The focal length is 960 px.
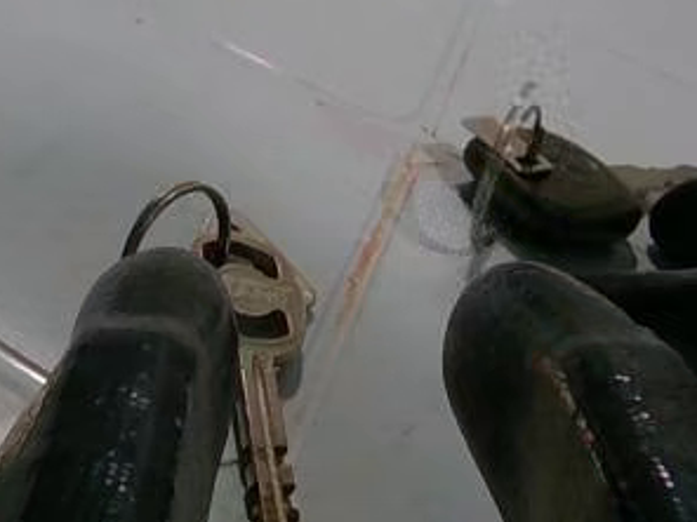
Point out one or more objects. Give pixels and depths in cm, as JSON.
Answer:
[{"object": "single silver key", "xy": [255, 372], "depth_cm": 13.6}]

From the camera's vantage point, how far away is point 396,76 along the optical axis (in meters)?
0.235

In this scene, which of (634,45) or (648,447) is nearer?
(648,447)

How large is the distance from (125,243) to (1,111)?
42mm

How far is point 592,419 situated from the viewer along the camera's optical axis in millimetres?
72

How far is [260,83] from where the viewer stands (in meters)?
0.213

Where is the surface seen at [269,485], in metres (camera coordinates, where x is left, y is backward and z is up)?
(0.010, -0.123, -0.029)

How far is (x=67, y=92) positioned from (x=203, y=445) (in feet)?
0.404

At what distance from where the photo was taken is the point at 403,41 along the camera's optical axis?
0.833 feet

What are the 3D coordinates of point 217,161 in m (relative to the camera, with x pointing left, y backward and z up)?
(0.025, -0.182, 0.019)

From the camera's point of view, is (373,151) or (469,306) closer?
(469,306)

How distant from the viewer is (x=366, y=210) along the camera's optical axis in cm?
18.7

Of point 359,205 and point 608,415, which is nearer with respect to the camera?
point 608,415

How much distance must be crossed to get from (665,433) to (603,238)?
0.453 feet

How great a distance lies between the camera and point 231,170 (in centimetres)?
18.2

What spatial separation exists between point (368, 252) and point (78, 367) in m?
0.104

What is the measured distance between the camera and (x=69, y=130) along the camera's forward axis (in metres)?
0.175

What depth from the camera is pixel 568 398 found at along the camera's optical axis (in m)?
0.075
